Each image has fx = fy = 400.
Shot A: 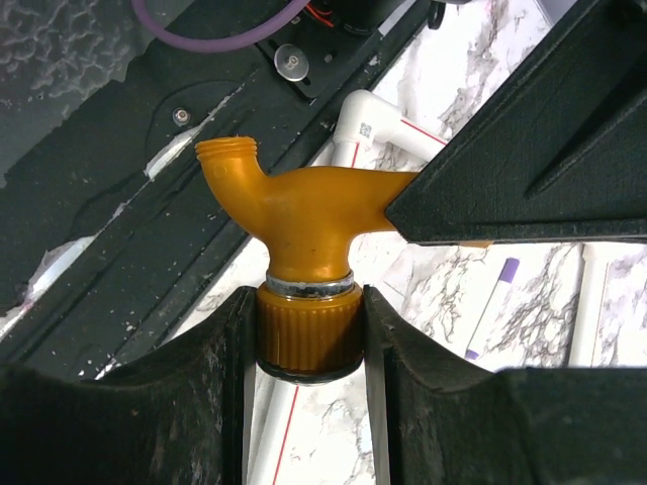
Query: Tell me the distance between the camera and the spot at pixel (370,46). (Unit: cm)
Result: 36.6 cm
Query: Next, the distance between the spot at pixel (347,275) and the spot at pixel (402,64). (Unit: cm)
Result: 32.1 cm
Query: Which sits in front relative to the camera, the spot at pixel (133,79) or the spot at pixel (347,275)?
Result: the spot at pixel (347,275)
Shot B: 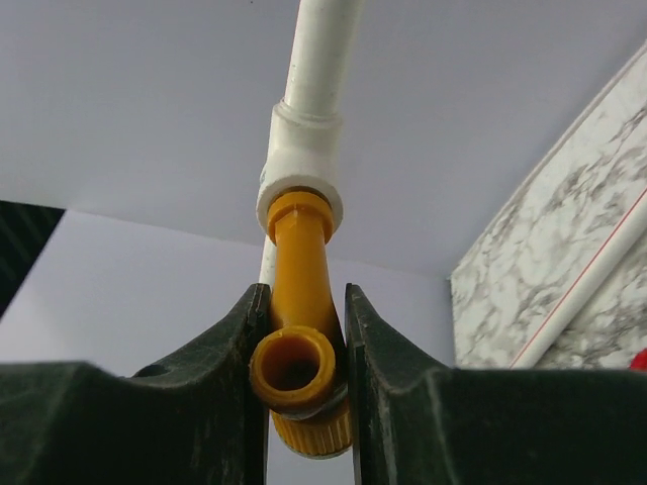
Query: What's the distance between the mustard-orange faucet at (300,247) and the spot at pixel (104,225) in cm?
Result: 92.3 cm
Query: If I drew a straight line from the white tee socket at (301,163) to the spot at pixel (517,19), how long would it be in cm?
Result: 47.3 cm
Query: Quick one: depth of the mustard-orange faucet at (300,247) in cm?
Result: 13.7 cm
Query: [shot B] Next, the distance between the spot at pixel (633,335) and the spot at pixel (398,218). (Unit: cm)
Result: 47.1 cm
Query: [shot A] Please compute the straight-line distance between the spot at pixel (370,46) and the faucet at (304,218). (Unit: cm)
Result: 30.8 cm
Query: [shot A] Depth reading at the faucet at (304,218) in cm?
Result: 11.8 cm
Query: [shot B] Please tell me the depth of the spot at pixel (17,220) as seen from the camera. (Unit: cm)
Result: 239.0 cm
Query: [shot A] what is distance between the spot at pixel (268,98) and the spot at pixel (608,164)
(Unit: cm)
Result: 27.1 cm
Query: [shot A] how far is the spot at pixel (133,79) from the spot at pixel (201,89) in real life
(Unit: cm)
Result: 4.6 cm
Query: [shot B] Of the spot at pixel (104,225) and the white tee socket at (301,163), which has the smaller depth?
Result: the white tee socket at (301,163)
